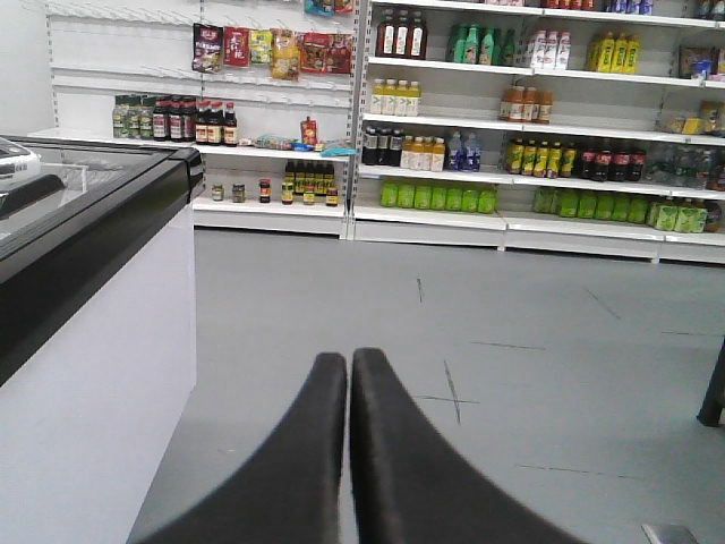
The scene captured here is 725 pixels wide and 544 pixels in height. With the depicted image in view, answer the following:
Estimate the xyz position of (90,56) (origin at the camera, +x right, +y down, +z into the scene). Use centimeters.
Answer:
(-148.9, -111.9, 328.3)

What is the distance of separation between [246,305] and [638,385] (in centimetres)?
147.7

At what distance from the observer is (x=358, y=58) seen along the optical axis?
2.984 meters

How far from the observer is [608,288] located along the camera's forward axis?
2.793m

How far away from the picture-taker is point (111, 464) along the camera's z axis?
77.1 centimetres

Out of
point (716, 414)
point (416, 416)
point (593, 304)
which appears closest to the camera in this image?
point (416, 416)

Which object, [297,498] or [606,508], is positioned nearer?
[297,498]

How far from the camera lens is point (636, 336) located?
232.3cm

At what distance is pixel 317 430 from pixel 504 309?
2.458 m

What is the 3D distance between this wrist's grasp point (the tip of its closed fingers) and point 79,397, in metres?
0.612

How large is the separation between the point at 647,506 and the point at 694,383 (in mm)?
753

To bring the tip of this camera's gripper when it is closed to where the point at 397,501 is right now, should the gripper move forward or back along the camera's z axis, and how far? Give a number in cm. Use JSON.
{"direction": "back", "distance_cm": 4.4}

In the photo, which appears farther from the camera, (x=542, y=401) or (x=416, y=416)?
(x=542, y=401)

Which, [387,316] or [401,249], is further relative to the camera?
[401,249]

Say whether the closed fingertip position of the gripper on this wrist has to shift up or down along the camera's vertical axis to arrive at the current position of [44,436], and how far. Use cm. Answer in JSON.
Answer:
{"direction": "down", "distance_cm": 15.6}

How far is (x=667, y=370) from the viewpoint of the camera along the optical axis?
206.4cm

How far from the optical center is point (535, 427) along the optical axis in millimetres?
1657

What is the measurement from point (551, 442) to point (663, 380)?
661 millimetres

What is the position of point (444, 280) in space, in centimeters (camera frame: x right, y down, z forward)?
(47.2, 15.4, 271.2)

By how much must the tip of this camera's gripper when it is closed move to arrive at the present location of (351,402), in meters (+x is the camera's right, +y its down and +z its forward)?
(0.001, 0.002, -0.002)

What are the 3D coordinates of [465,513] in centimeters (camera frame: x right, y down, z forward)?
(1.5, 3.4, 7.3)

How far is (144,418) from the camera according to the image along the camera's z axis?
0.887m

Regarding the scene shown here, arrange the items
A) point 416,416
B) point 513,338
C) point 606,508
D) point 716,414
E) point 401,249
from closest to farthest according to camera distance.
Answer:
point 416,416, point 606,508, point 716,414, point 513,338, point 401,249

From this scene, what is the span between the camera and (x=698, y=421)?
1758 mm

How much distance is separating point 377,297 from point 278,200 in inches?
42.61

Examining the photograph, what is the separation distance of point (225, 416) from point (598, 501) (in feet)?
3.309

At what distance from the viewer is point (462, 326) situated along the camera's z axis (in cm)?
226.5
